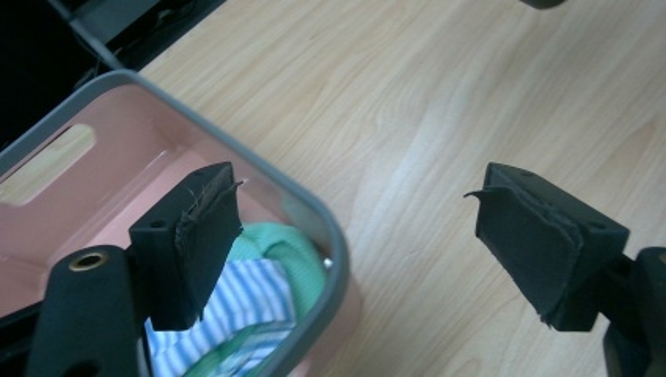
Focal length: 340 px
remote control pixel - not visible
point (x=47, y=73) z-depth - 131.6cm
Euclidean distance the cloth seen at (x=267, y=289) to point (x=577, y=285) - 17.6cm
